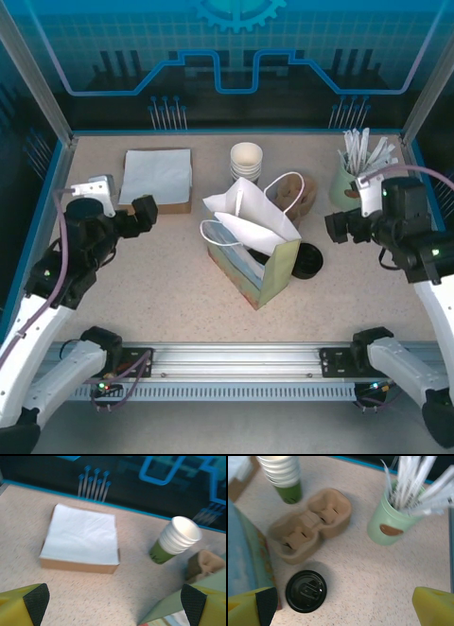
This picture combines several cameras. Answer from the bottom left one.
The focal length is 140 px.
How far in front of the end effector tip, along its axis, is the brown box at (82, 539)? Counting only the direction the gripper points, the brown box at (82, 539) is ahead of the jaw tips by 0.284 m.
Left or right: where is the brown box at (82, 539) relative to the jaws? The lateral correction needed for the brown box at (82, 539) is to the left.
